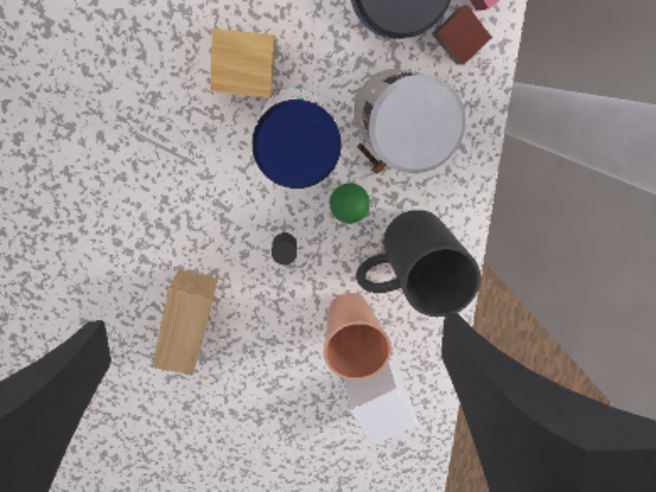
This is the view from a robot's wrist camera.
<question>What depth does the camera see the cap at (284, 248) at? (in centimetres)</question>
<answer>50.1 centimetres</answer>
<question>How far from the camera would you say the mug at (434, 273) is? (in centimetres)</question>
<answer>52.1 centimetres</answer>
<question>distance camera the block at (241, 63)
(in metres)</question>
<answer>0.414 metres</answer>
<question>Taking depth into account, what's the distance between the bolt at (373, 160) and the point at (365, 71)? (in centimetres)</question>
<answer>8.3 centimetres</answer>
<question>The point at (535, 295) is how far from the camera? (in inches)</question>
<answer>46.4 inches</answer>
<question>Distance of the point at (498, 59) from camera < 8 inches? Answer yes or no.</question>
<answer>no</answer>
